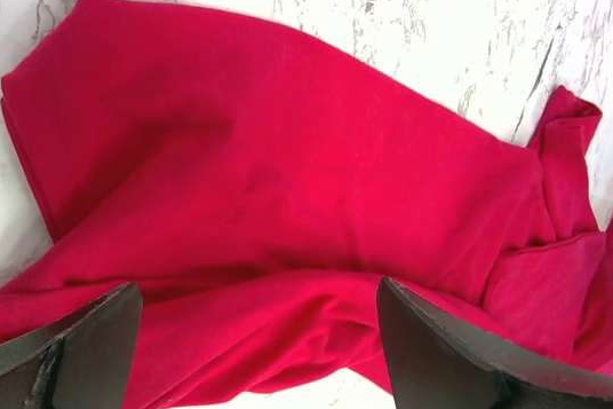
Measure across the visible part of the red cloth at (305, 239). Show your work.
True size ≈ 19.6 cm
Endpoints: (274, 389), (344, 54)
Apparent size = √((344 - 274)² + (389 - 54)²) = 342 px
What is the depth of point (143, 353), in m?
0.205
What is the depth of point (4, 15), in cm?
16.2
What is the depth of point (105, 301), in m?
0.121
